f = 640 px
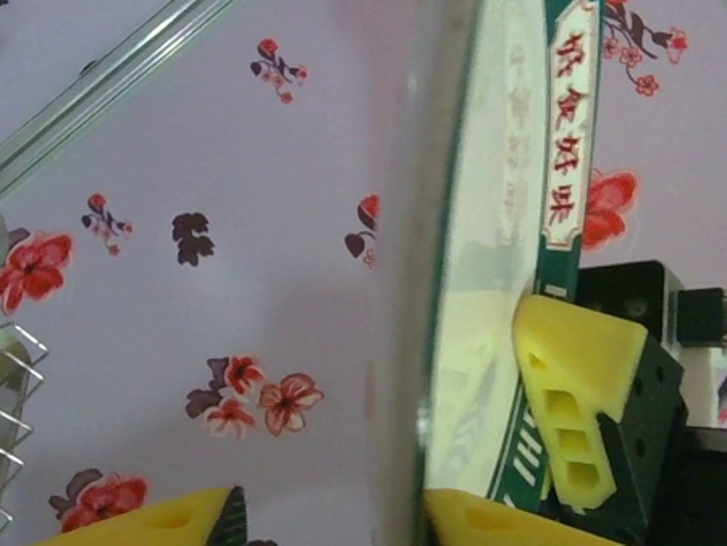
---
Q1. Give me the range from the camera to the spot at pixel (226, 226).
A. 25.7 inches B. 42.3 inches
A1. A

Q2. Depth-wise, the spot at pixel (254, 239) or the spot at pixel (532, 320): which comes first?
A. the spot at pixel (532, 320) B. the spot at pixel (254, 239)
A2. A

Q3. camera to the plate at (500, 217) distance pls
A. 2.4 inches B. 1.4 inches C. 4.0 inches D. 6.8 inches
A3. D

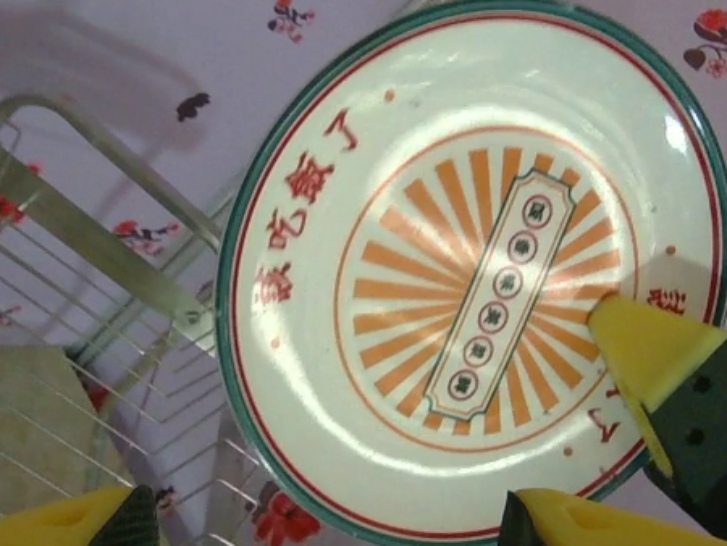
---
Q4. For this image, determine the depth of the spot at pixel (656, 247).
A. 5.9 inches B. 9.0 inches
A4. B

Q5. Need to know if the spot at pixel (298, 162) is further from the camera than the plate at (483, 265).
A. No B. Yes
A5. A

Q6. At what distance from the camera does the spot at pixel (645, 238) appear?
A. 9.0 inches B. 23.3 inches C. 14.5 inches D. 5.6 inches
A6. A

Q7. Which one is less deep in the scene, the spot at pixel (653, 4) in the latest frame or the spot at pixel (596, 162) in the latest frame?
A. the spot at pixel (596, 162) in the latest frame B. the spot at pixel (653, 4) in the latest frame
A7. A

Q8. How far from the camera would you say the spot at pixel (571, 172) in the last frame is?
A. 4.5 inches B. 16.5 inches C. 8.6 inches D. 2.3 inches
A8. C

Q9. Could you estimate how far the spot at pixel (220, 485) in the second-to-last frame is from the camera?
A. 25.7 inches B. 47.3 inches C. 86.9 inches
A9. A

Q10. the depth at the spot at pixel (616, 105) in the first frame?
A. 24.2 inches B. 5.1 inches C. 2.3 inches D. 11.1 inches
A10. A

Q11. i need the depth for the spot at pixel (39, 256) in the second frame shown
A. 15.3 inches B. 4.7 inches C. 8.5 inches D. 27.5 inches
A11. D

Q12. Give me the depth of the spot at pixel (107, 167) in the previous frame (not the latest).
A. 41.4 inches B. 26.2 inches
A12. B

